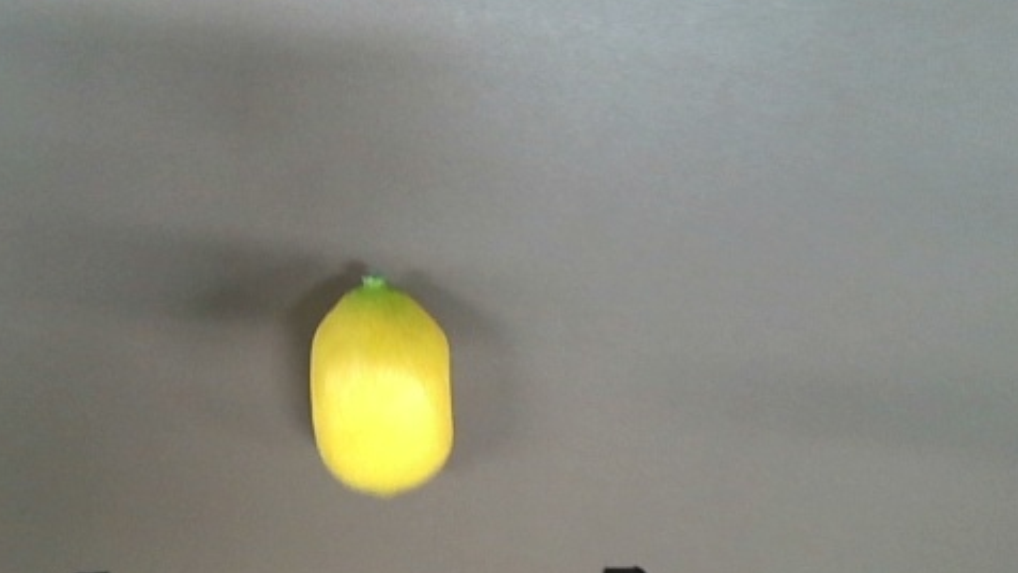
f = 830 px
grip width for the yellow lemon @ (379, 351) (m) ... 0.053
depth to the yellow lemon @ (379, 351) (m) ... 0.306
real length of the yellow lemon @ (379, 351) (m) ... 0.086
